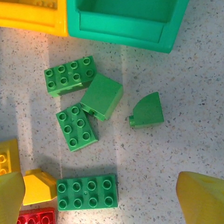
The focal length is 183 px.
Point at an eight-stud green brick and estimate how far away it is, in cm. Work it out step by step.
Position in the image: (71, 76)
Endpoints: (46, 85), (96, 69)
Size in pixels = sqrt((96 - 46)^2 + (85 - 69)^2) = 52 px
True size ≈ 6.3 cm
Depth = focal length * true size / size in pixels = 183 * 6.3 / 52 = 22.2 cm
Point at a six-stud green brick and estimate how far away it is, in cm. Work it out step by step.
Position in the image: (77, 128)
Endpoints: (67, 108), (84, 146)
Size in pixels = sqrt((84 - 67)^2 + (146 - 108)^2) = 42 px
True size ≈ 4.8 cm
Depth = focal length * true size / size in pixels = 183 * 4.8 / 42 = 20.9 cm
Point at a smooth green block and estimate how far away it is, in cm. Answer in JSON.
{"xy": [102, 96], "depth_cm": 19.5}
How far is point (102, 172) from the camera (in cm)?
21.0
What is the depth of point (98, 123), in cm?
22.2
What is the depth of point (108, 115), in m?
0.21
